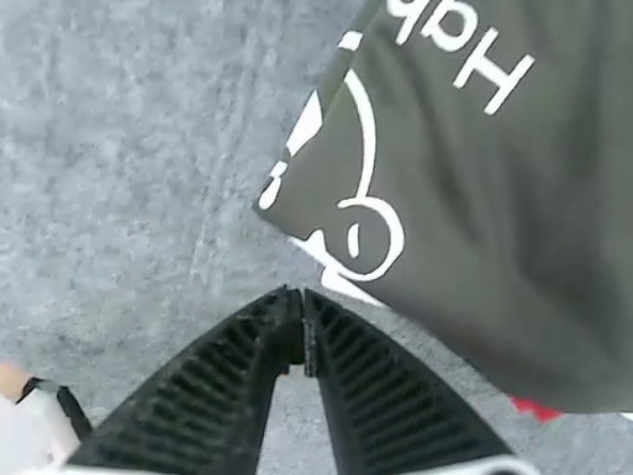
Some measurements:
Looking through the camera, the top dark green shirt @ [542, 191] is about 17.2 centimeters away.
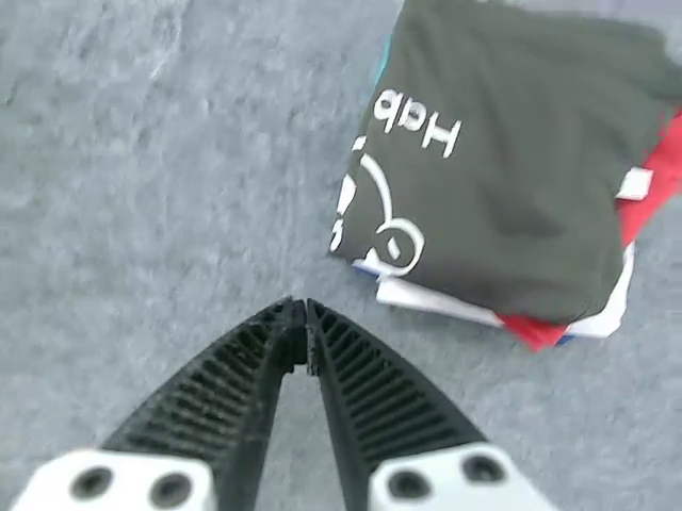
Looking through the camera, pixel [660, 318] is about 36.6 centimeters away.
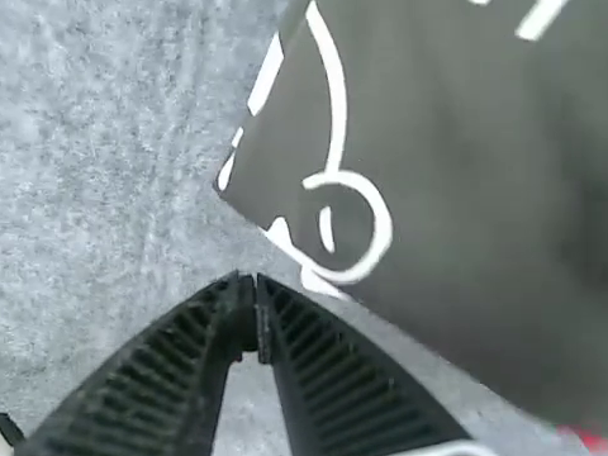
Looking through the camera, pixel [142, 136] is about 18.3 centimeters away.
